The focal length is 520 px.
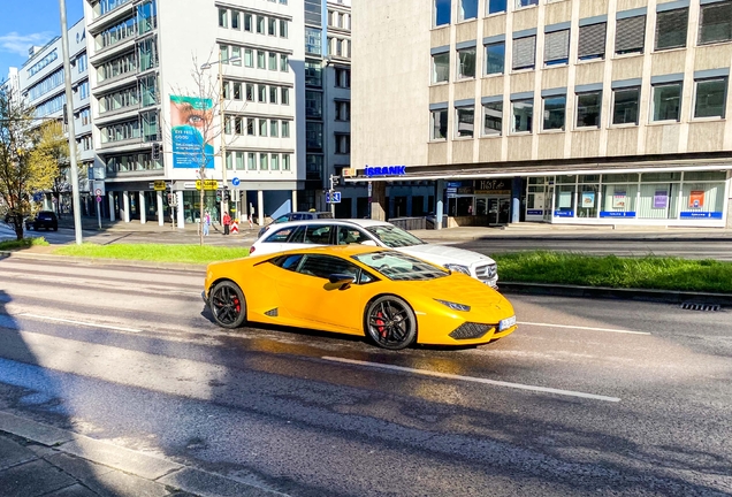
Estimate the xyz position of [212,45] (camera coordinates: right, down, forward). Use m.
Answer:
(-13.65, -18.04, 46.25)

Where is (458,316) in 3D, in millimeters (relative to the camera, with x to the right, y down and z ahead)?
(1177, 870, 6613)

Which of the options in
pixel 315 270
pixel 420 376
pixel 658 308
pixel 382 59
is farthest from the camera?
pixel 382 59

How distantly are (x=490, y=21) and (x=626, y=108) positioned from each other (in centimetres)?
1028

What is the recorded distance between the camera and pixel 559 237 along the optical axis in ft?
90.6

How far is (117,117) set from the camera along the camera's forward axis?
50.8 meters

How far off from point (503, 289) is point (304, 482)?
9119mm

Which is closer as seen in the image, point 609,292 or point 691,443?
point 691,443

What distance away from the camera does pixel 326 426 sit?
189 inches

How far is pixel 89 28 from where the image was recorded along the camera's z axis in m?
53.2

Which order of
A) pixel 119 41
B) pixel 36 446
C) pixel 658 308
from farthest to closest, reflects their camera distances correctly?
pixel 119 41 → pixel 658 308 → pixel 36 446

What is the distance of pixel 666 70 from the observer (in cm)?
2784

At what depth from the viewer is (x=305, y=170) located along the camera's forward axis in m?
54.2

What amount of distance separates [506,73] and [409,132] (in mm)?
7884

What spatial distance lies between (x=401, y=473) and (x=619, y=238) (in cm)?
2461

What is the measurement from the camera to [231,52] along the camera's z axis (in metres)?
47.8

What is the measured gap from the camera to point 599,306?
10156 mm

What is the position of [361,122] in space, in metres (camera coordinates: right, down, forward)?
(-0.31, -9.67, 39.97)

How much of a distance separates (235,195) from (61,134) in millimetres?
27443

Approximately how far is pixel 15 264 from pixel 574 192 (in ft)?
96.1

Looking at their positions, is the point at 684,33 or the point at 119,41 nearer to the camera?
the point at 684,33

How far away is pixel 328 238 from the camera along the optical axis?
1103 cm

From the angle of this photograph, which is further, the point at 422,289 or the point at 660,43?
the point at 660,43
